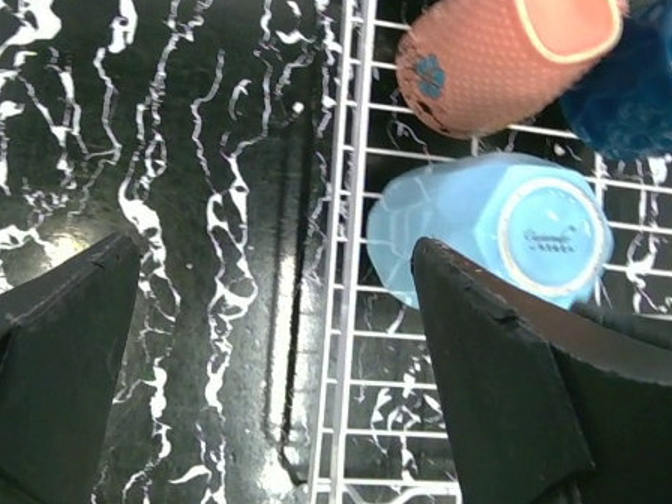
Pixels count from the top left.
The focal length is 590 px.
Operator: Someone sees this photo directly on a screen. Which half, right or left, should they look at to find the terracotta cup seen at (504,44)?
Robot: right
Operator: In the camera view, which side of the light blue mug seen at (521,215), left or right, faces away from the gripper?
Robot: right
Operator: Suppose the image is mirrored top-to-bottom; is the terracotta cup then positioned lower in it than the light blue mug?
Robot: yes
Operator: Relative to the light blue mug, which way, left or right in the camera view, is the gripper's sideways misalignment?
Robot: left
